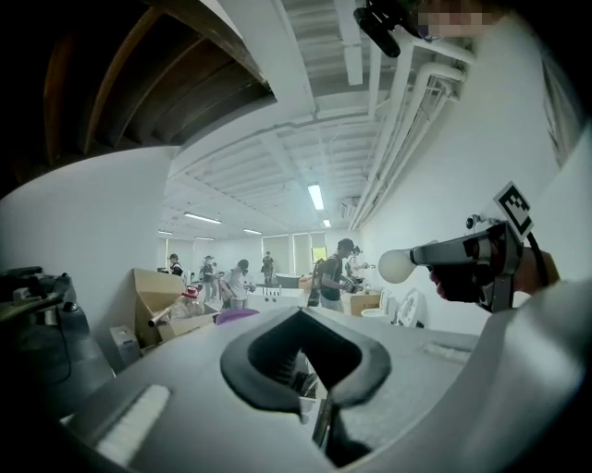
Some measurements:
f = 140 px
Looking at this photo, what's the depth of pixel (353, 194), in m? 3.03 m.
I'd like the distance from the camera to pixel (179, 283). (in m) 1.19 m.
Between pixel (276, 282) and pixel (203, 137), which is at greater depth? Pixel (276, 282).
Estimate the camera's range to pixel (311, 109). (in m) 0.87 m.
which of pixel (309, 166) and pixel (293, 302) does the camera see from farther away Pixel (293, 302).
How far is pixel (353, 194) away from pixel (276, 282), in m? 4.10 m.
